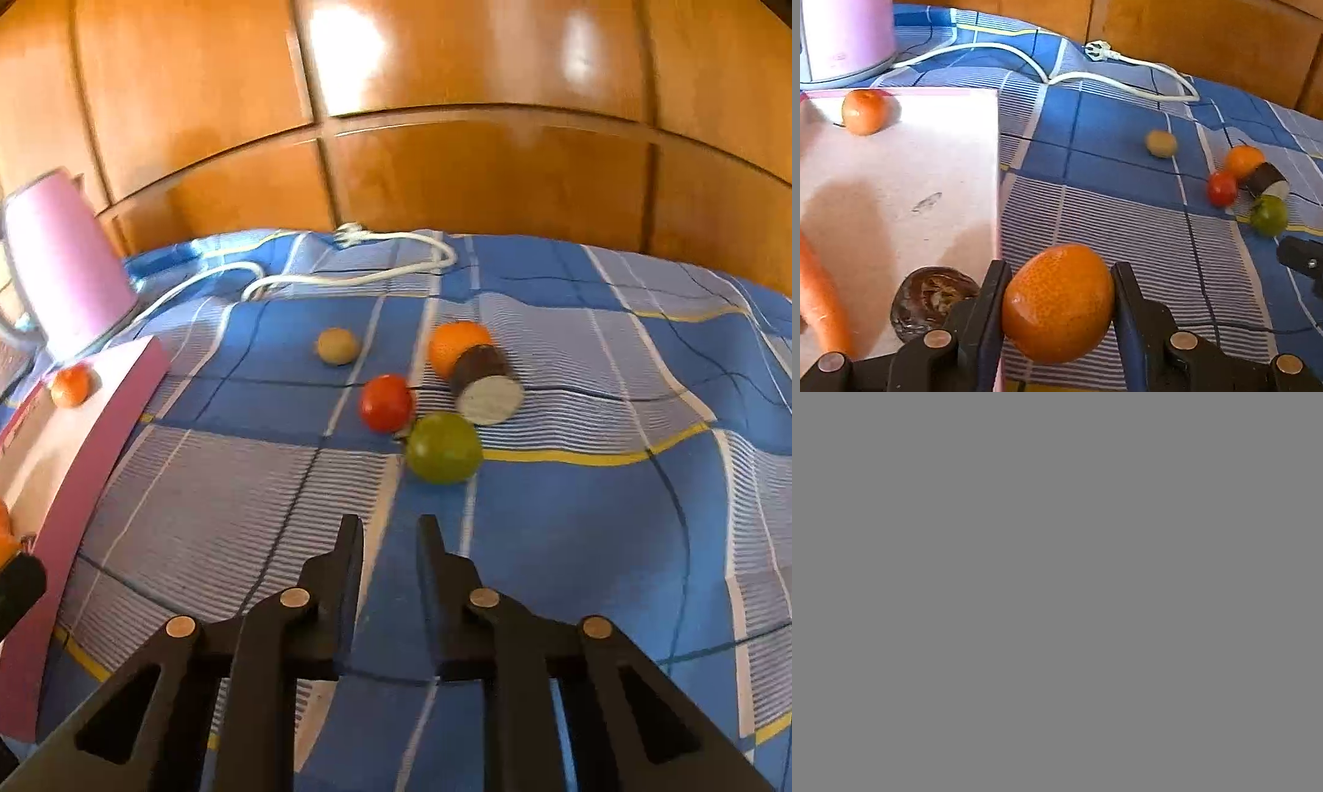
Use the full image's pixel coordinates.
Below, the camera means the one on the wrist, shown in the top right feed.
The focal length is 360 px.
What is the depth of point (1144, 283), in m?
0.194
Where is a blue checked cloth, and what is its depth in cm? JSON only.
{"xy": [1154, 246], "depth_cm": 22.2}
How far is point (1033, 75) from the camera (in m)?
0.422
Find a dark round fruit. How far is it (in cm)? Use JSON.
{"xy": [926, 301], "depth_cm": 13.3}
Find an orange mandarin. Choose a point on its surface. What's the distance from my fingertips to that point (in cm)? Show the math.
Where the fingertips would meet: pixel (1057, 270), depth: about 13.1 cm
Orange mandarin: pixel (1058, 301), depth: about 9.3 cm
Forward = object depth - fingertip depth = 9.3 - 13.1 = -3.8 cm
Right of the fingertips: about 0.0 cm
Down from the fingertips: about -0.1 cm
Straight-line distance = sqrt(forward^2 + right^2 + down^2) = sqrt((-3.8)^2 + 0.0^2 + (-0.1)^2) = 3.8 cm
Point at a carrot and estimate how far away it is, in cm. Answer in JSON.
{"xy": [802, 277], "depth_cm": 12.8}
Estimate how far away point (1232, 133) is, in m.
0.373
